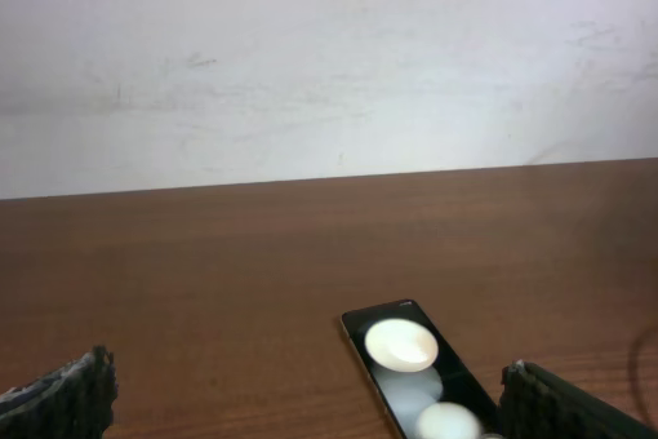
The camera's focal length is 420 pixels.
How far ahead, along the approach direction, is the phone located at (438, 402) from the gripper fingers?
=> Close to 5.3 in.
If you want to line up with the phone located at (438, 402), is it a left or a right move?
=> Should be right.
